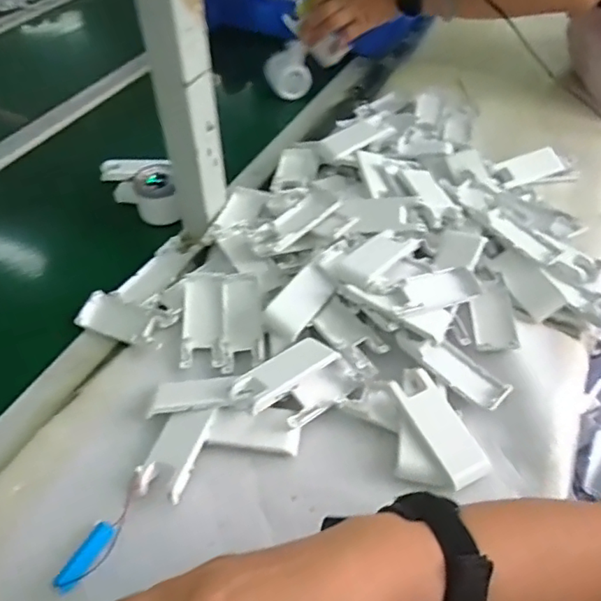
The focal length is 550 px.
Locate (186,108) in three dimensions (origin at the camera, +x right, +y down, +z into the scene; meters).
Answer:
(-0.106, -0.179, 0.517)

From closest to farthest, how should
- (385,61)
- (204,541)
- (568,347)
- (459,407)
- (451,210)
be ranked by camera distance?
1. (204,541)
2. (459,407)
3. (568,347)
4. (451,210)
5. (385,61)

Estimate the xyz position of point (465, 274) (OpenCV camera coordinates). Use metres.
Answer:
(0.160, -0.025, 0.533)

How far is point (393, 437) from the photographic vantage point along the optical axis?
0.459 meters

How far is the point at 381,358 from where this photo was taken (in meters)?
0.512

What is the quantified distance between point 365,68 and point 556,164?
335mm

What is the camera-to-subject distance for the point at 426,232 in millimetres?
586

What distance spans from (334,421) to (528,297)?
24.1cm

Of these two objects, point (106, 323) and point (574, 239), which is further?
point (574, 239)

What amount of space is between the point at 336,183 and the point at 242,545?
42.3cm

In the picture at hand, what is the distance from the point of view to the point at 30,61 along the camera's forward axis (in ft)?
3.393

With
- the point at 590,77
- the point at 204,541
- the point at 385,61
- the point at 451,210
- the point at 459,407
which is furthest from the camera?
the point at 385,61

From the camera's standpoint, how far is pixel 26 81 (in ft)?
3.403

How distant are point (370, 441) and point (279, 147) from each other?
42.5cm

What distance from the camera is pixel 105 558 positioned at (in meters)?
0.395

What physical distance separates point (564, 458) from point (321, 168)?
43.3cm

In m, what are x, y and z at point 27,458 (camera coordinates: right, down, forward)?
(-0.222, 0.128, 0.449)

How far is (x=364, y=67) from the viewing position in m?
0.869

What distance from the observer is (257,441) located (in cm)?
46.0

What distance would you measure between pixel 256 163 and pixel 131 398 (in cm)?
36.5

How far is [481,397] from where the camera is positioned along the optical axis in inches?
18.97

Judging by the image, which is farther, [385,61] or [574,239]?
[385,61]

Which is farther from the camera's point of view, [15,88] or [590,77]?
[15,88]
